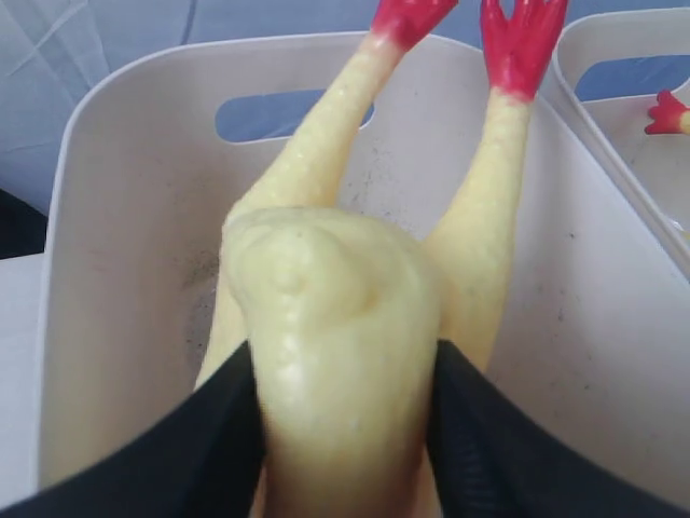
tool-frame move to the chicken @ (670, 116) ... right 17.5 cm, up 3.0 cm, forward 19.4 cm
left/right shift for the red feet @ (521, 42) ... right 6.0 cm
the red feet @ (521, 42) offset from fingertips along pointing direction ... 9.7 cm
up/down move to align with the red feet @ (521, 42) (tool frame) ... up 6.9 cm
